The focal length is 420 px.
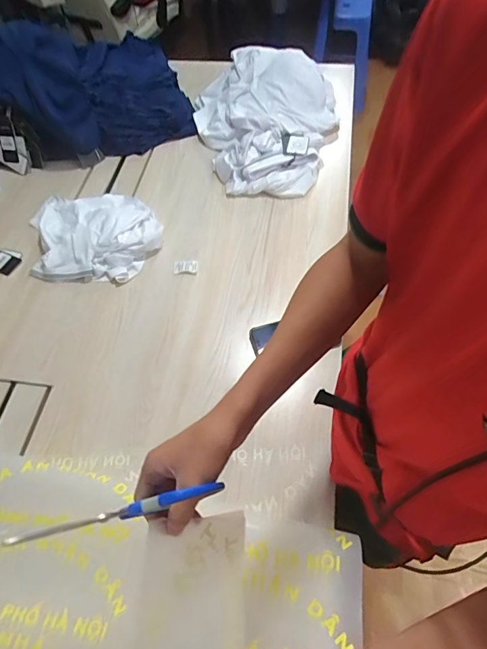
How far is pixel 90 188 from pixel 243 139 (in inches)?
16.23

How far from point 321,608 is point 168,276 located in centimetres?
64.9

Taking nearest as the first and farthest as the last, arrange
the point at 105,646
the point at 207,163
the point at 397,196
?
the point at 397,196 < the point at 105,646 < the point at 207,163

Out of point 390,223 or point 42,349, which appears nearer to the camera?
point 390,223

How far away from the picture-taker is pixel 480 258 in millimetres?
267

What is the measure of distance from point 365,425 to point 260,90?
0.959m

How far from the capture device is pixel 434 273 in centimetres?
31.6

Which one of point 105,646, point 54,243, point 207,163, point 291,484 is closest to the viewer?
point 105,646

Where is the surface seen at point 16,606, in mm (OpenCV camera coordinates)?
(-307, 380, 564)

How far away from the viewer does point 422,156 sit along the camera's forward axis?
0.997 ft

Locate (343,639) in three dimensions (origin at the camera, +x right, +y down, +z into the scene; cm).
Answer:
(12.2, 38.4, 50.9)

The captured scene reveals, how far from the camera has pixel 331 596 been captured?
538 mm

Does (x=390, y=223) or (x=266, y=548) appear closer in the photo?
(x=390, y=223)

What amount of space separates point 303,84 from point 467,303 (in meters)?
1.074

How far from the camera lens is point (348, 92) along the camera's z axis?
3.915 ft

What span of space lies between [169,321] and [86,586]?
477 mm

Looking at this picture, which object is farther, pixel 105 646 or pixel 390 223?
pixel 105 646

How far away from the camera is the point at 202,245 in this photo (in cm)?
94.4

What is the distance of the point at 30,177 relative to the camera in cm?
112.8

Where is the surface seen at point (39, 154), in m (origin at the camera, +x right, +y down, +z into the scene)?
(-0.558, -0.466, 1.141)

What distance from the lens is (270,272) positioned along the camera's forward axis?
91.7 centimetres

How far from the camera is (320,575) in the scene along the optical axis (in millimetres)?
552

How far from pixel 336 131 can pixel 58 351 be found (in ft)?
2.902
